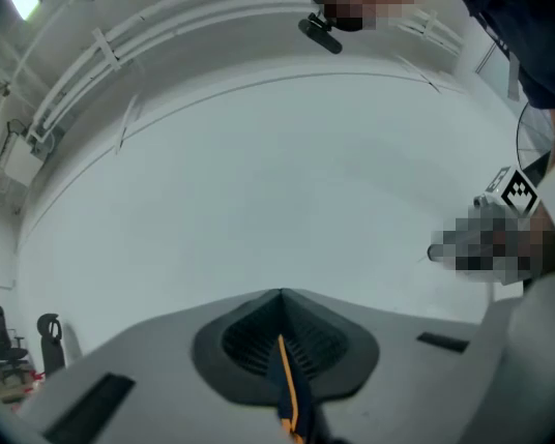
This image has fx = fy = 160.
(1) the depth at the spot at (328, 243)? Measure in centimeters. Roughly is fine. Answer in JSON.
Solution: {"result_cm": 46}
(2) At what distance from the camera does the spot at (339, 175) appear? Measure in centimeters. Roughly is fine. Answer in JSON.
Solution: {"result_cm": 52}
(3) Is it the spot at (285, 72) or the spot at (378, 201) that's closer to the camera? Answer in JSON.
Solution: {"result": "spot at (378, 201)"}
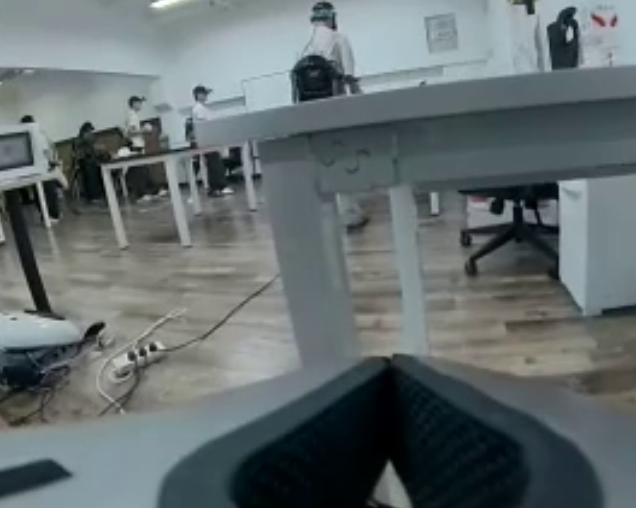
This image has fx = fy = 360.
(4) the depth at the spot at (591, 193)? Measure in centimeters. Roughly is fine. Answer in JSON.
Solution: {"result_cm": 94}
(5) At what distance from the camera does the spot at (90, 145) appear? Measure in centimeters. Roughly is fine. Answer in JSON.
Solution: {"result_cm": 510}
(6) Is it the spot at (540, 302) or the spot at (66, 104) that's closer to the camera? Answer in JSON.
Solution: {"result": "spot at (540, 302)"}
